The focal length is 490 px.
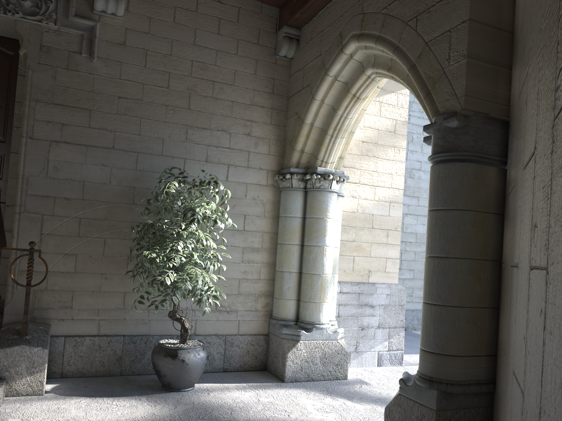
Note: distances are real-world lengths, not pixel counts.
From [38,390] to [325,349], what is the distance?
6.87 ft

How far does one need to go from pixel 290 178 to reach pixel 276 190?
0.22 meters

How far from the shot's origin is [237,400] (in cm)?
330

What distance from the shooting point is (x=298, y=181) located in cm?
407

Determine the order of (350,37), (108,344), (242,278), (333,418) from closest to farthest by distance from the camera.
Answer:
(333,418) < (350,37) < (108,344) < (242,278)

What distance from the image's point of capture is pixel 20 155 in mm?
3453

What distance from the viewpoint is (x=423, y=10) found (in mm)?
2659

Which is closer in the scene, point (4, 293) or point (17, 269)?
point (17, 269)

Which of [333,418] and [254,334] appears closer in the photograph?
[333,418]

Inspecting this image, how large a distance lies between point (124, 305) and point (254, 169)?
1.53 m

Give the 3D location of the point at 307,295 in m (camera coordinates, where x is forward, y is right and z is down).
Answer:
(3.98, 0.21, 0.51)

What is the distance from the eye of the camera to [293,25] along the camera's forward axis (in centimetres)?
409

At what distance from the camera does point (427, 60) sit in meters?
2.60

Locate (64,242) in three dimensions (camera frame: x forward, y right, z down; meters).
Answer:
(3.56, -1.58, 0.07)

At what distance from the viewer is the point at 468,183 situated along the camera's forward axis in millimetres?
2335

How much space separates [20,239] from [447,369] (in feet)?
9.60

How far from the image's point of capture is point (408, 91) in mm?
4822

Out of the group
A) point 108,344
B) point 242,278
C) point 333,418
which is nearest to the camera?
point 333,418

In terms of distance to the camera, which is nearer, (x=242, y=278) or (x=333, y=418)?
(x=333, y=418)

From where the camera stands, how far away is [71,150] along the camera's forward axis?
358 centimetres

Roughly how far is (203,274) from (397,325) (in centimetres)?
217

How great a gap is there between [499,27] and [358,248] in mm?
2472

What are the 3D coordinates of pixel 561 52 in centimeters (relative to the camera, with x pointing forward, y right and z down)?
(103, 59, -38)
